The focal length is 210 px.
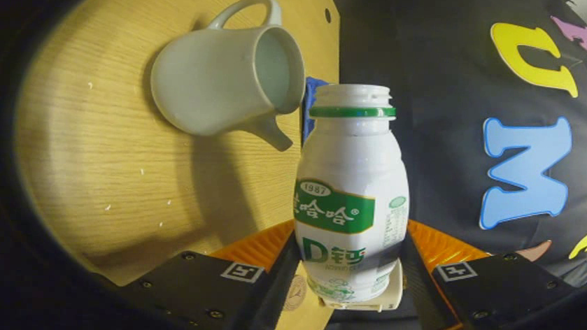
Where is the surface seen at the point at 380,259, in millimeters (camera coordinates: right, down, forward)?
(45, 60, 98)

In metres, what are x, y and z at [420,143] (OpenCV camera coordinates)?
(0.277, -0.051, 0.407)

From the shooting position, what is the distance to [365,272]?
3.90 inches

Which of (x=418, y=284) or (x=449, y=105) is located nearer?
(x=418, y=284)

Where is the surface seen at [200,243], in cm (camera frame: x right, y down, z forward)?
(-7.5, 6.9, 13.9)

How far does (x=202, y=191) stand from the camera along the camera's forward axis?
14.8 centimetres

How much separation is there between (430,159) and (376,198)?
414mm

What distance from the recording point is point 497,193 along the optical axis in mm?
324

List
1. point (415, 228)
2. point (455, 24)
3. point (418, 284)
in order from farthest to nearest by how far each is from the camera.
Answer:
point (455, 24) → point (415, 228) → point (418, 284)

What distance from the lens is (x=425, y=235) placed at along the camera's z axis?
101mm

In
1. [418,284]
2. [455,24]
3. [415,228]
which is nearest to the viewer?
[418,284]

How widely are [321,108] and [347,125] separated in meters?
0.014

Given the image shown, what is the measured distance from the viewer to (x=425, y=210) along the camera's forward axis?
1.348 feet

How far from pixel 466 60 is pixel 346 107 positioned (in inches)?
21.37

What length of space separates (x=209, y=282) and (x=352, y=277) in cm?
7.8

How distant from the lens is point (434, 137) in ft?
1.283

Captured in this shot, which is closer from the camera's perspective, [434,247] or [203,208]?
[434,247]

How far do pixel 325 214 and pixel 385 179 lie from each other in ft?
0.102

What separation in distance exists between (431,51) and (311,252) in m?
0.564

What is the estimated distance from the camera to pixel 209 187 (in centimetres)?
15.5

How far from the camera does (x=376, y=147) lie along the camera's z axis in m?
0.083

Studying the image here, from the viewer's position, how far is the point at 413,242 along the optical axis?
3.81 inches

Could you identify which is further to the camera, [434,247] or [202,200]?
[202,200]
